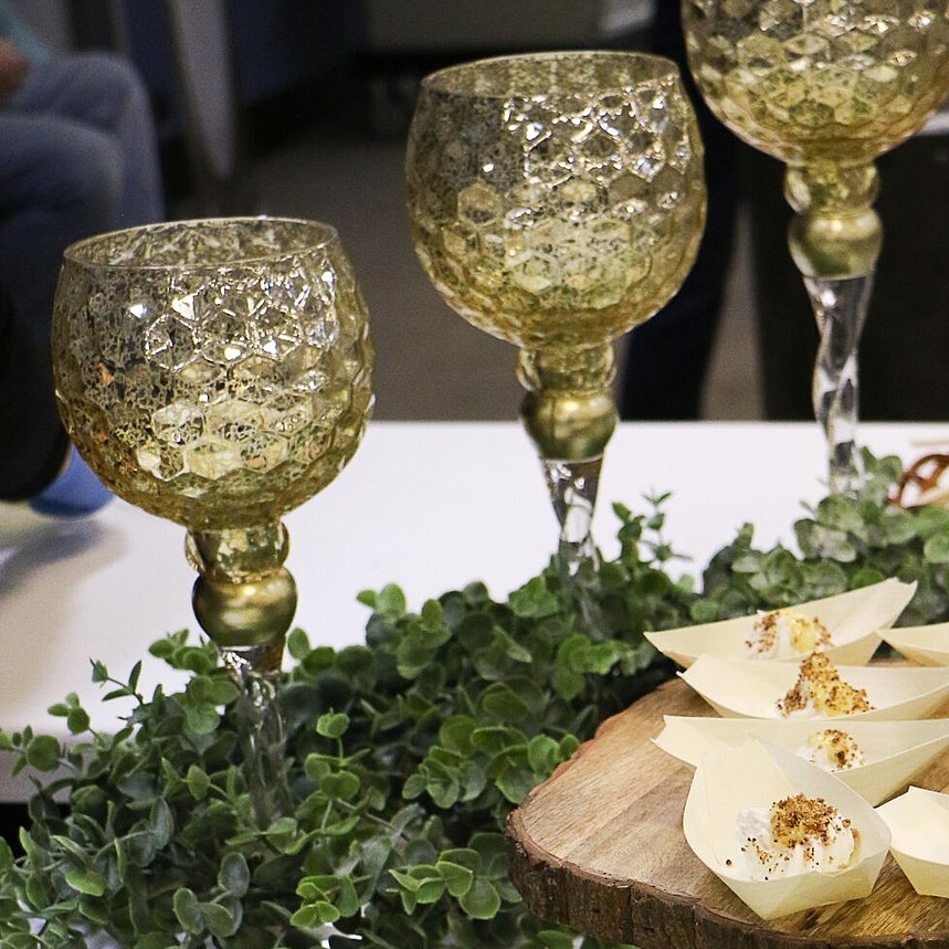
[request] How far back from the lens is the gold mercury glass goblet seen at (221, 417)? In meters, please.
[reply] About 1.19 m.
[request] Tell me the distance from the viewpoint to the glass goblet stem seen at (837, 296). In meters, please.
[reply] About 1.59 m.
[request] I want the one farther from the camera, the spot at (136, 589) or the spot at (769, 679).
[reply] The spot at (136, 589).
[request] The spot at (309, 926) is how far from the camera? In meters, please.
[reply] About 1.27 m.
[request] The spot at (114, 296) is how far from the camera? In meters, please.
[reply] About 1.18 m.
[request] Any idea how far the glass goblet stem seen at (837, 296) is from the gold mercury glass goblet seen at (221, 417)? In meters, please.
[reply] About 0.49 m.
